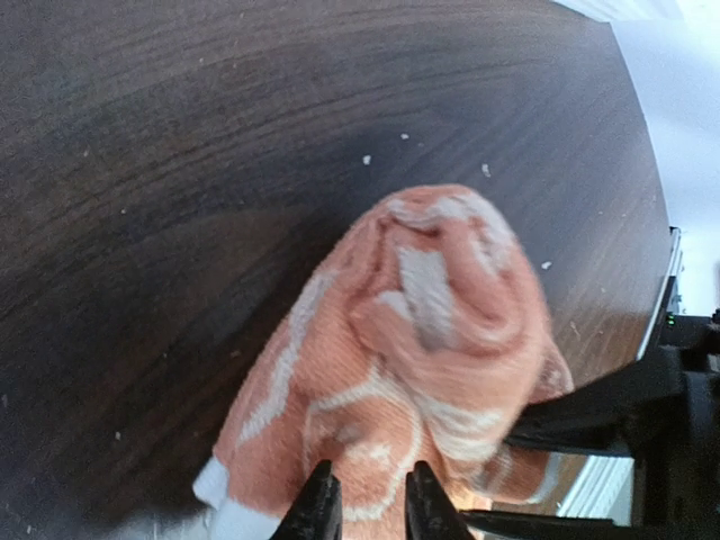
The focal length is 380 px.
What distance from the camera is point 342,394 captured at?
0.088 meters

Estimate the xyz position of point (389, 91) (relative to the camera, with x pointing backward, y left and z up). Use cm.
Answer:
(-13.3, -0.8, 7.3)

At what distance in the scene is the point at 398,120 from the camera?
0.445 feet

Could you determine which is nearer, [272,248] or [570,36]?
[272,248]

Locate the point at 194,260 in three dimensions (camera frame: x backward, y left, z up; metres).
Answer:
(-0.096, 0.048, 0.006)

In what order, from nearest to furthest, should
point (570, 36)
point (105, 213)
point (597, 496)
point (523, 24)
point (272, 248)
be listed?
point (105, 213) → point (272, 248) → point (523, 24) → point (570, 36) → point (597, 496)

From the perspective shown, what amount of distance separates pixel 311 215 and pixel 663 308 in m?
0.454

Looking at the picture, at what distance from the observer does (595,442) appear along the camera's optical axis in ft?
0.422

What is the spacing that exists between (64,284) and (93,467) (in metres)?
0.051

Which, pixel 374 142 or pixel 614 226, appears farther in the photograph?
pixel 614 226

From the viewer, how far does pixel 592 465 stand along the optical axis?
258mm

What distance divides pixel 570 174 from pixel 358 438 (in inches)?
8.51

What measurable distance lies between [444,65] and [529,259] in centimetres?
10.5

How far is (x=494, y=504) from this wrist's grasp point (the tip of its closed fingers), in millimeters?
124

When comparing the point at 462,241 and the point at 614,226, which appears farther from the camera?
the point at 614,226

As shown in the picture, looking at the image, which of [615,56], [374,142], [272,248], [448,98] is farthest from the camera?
[615,56]

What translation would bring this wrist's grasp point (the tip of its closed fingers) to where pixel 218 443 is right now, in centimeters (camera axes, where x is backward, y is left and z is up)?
(-0.3, 4.4, 0.7)

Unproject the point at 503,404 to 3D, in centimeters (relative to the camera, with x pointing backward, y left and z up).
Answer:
(-8.7, -3.3, -3.0)

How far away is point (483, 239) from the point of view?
0.281 feet

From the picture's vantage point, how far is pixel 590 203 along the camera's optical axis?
236mm

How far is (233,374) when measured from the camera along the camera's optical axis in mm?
102

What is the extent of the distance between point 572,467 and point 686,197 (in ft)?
1.457

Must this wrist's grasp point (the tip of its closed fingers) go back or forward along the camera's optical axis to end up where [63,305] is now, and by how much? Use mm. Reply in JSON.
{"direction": "back", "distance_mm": 18}

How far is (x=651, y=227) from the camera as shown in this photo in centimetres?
35.1

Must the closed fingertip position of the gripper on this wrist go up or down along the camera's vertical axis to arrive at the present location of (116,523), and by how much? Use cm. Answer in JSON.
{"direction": "down", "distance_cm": 1.8}

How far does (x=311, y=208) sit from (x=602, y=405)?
0.116 m

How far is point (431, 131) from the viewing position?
5.73 inches
